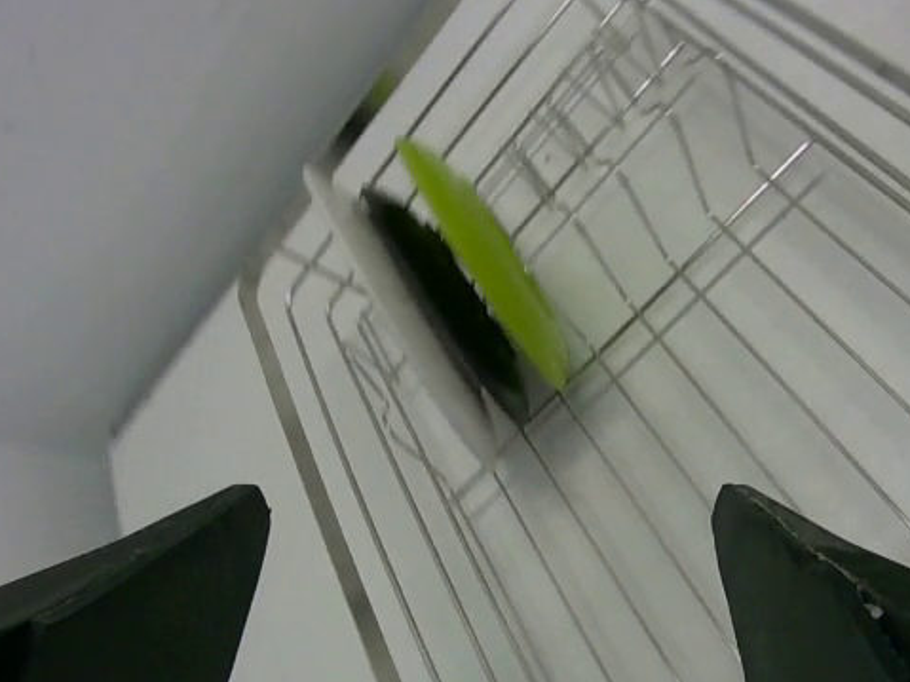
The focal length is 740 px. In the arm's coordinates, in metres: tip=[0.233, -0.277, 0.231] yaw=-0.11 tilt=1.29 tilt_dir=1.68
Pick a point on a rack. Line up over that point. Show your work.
Rack: pixel (836, 331)
Where the gripper would land: (808, 580)
Gap right in the image ≈ 0.027 m
Gap up in the image ≈ 0.109 m
Image right, in the arm's axes = (cos(yaw), sin(yaw)) = (cos(-0.11), sin(-0.11)) = (0.994, -0.110)
Image up, in the arm's axes = (-sin(yaw), cos(yaw)) = (0.110, 0.994)
Move = gap right * image right + gap up * image up = 0.027 * (0.994, -0.110) + 0.109 * (0.110, 0.994) = (0.039, 0.105) m
Target = tip + move = (0.233, -0.277) + (0.039, 0.105) = (0.272, -0.172) m
Distance to move = sqrt(0.039^2 + 0.105^2) = 0.112 m
Lined up before moving (within 0.02 m)? 0.112 >= 0.02, so no
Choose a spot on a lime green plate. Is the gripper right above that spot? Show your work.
Lime green plate: pixel (468, 227)
Where the gripper would land: (808, 580)
Gap right in the image ≈ -0.085 m
Gap up in the image ≈ 0.143 m
Image right, in the arm's axes = (cos(yaw), sin(yaw)) = (cos(-0.11), sin(-0.11)) = (0.994, -0.110)
Image up, in the arm's axes = (-sin(yaw), cos(yaw)) = (0.110, 0.994)
Move = gap right * image right + gap up * image up = -0.085 * (0.994, -0.110) + 0.143 * (0.110, 0.994) = (-0.069, 0.151) m
Target = tip + move = (0.233, -0.277) + (-0.069, 0.151) = (0.164, -0.126) m
Distance to move = sqrt((-0.069)^2 + 0.151^2) = 0.166 m
Lined up (within 0.02 m)? 0.166 >= 0.02, so no
